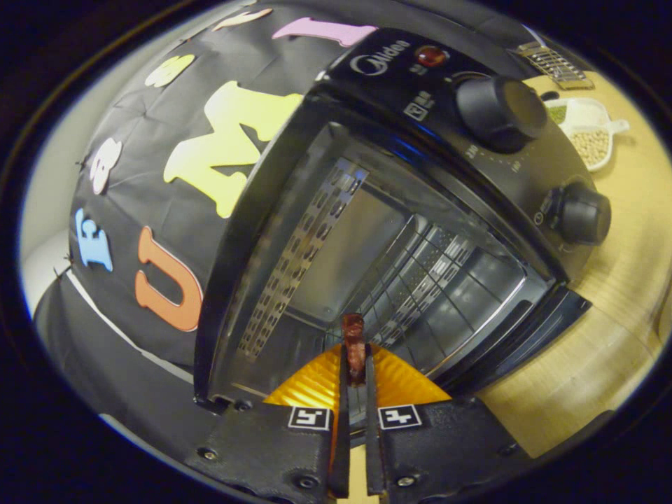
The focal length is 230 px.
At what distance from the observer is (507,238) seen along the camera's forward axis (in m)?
0.087

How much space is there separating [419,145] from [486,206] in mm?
40

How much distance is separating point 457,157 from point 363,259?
0.243 m

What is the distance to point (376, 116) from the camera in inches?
2.44

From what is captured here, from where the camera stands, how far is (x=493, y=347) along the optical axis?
0.333 ft

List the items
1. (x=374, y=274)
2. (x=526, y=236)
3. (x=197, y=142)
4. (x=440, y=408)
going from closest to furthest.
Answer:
(x=440, y=408) → (x=526, y=236) → (x=374, y=274) → (x=197, y=142)

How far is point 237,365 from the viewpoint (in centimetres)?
19.2

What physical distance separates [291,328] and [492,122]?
1.091ft

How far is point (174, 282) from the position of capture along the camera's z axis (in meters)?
0.495

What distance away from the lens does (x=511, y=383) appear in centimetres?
9.1

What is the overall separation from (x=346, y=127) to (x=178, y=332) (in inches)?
30.12

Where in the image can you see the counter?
[610,336]

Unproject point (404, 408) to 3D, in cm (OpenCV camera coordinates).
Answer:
(2.3, 6.5, 5.9)

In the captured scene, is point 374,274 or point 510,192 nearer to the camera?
point 510,192

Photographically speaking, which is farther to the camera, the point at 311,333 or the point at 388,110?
the point at 311,333

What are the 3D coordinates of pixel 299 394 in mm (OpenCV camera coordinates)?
(-18, 69, 76)

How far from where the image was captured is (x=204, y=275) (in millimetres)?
489

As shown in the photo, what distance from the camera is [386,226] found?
0.288 meters
